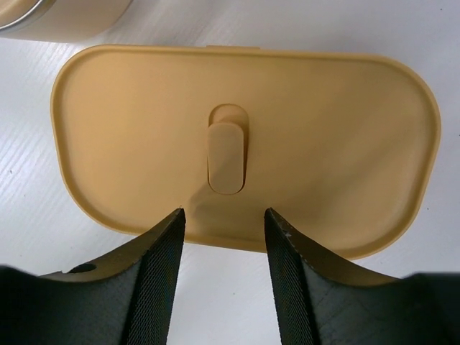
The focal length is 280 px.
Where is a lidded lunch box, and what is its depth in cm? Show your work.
Location: (345, 144)
Opposite edges: (54, 138), (433, 162)
Span in pixels = √((433 − 54)² + (162 − 138)²) = 380 px
True span ≈ 18.8 cm
Distance = focal length × true span ÷ span in pixels = 280 × 18.8 ÷ 380 = 13.9 cm
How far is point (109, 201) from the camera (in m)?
0.162
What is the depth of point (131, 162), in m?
0.151
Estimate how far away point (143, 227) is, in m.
0.164
